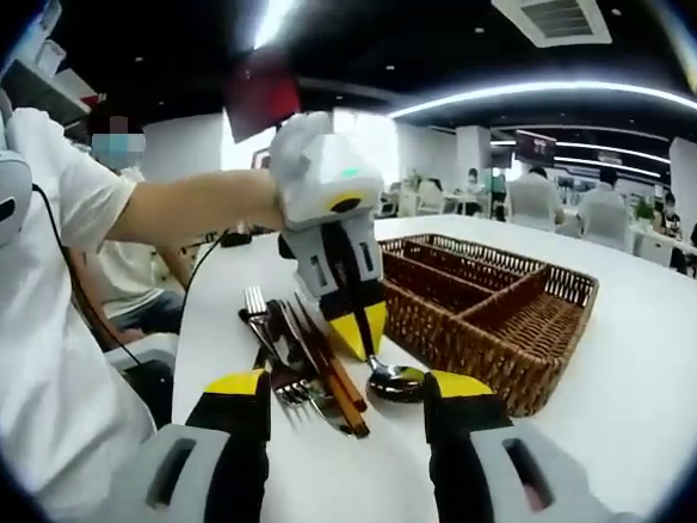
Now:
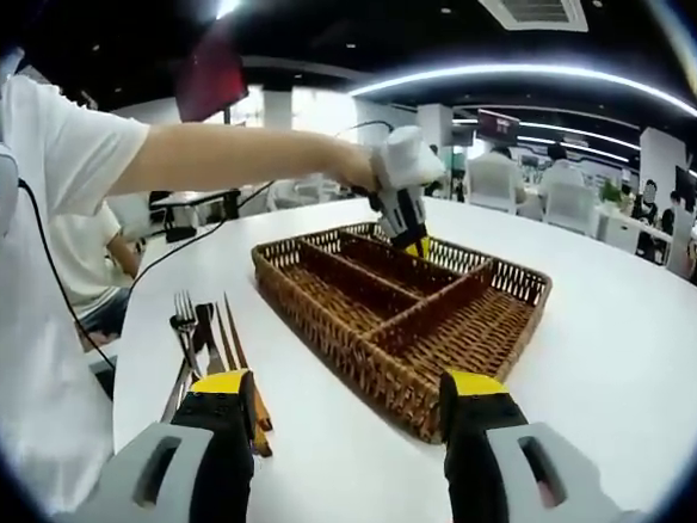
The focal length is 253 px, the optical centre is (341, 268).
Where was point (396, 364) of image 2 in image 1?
[491, 338]
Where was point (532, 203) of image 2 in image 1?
[571, 223]
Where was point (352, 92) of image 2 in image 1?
[392, 114]
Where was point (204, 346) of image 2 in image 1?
[281, 336]
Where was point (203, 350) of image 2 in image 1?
[280, 339]
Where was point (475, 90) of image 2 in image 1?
[511, 110]
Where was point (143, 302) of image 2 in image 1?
[203, 298]
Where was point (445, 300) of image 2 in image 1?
[512, 296]
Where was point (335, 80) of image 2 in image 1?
[376, 102]
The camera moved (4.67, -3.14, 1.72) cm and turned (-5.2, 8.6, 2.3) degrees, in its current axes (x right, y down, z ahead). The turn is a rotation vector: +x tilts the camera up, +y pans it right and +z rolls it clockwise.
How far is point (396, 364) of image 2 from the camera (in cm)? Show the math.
Match in image 1: (491, 338)
Lens distortion: too large to triangulate
Depth ≈ 15.0 cm
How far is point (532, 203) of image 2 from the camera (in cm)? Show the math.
Match in image 1: (571, 223)
Lens distortion: too large to triangulate
Depth ≈ 173.1 cm
